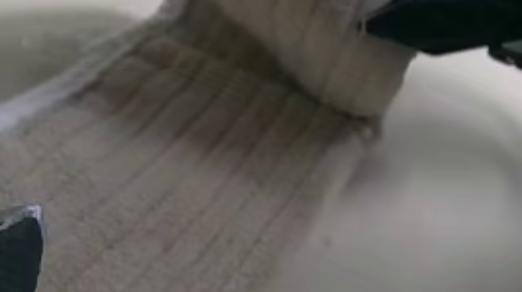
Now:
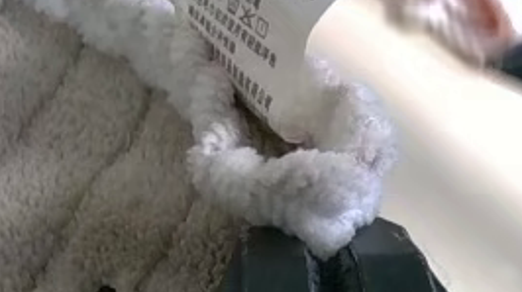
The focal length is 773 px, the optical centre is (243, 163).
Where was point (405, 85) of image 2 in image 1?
hidden
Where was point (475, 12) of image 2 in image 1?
out of view
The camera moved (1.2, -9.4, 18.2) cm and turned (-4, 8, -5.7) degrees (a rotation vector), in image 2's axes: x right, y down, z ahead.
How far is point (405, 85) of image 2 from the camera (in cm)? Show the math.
Match in image 1: hidden, so can't triangulate
Depth ≈ 39.6 cm
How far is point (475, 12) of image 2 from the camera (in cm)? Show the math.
Match in image 1: out of view, so can't triangulate
Depth ≈ 48.0 cm
